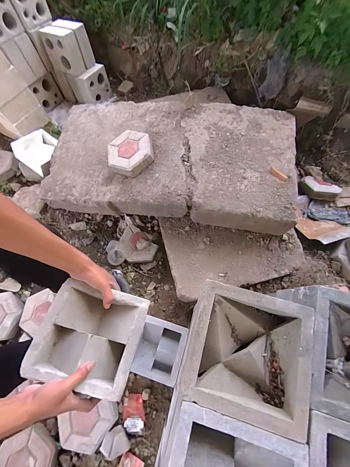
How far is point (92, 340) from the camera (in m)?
0.435
